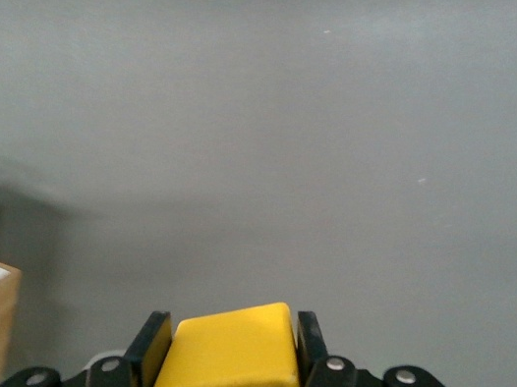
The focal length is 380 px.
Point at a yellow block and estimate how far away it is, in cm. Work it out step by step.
Location: (226, 382)
Edge pixels: (156, 383), (296, 367)
Size in pixels = √((296 − 156)² + (383 − 367)²) = 141 px
Physical size ≈ 4.9 cm
Depth = focal length × physical size ÷ size in pixels = 380 × 4.9 ÷ 141 = 13.2 cm
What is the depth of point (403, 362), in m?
0.667
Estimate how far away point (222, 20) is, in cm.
53.1
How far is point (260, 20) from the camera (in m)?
0.526
